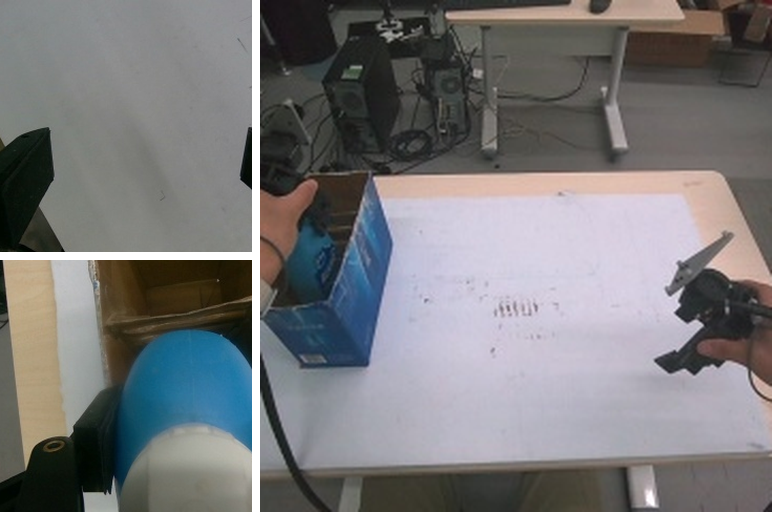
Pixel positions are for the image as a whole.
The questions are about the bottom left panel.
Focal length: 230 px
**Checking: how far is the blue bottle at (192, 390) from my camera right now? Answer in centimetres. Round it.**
I'd say 7 cm.

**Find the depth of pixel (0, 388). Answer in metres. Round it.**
That's 1.19 m.

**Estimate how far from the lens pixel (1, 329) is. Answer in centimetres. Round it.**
Estimated at 118 cm.

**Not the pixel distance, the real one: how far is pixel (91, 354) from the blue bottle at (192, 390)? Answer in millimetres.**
Best guess: 273 mm.

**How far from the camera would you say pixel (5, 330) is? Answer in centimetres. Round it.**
Roughly 118 cm.

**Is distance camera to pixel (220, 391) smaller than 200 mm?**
yes

